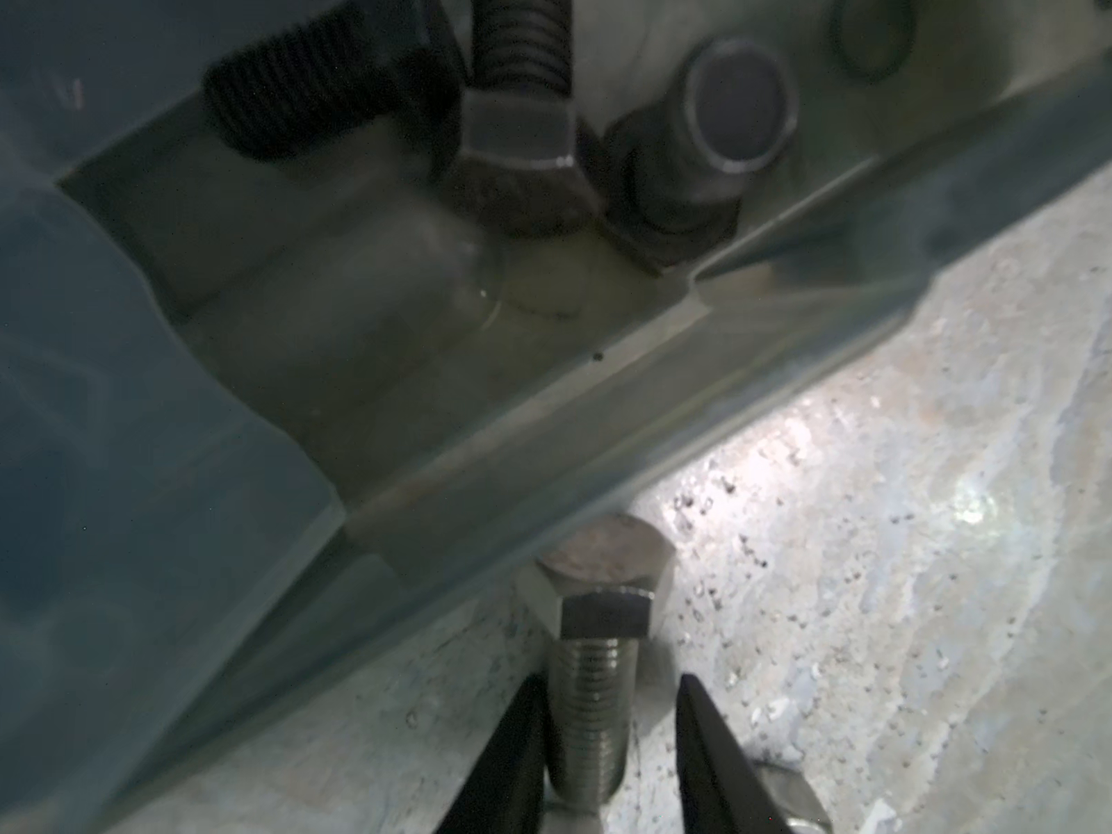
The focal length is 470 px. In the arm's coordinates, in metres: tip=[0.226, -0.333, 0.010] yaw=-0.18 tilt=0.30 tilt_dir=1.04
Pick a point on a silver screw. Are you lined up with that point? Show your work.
Silver screw: at (593, 707)
Spot straight below the gripper: (607, 698)
Gap right in the image ≈ -0.004 m
Gap up in the image ≈ 0.006 m
Image right, in the arm's axes = (cos(yaw), sin(yaw)) = (cos(-0.18), sin(-0.18)) = (0.984, -0.179)
Image up, in the arm's axes = (-sin(yaw), cos(yaw)) = (0.179, 0.984)
Move = gap right * image right + gap up * image up = -0.004 * (0.984, -0.179) + 0.006 * (0.179, 0.984) = (-0.003, 0.007) m
Target = tip + move = (0.226, -0.333) + (-0.003, 0.007) = (0.223, -0.326) m
Distance to move = sqrt((-0.003)^2 + 0.007^2) = 0.008 m
Lined up (within 0.02 m)? 0.008 < 0.02, so yes
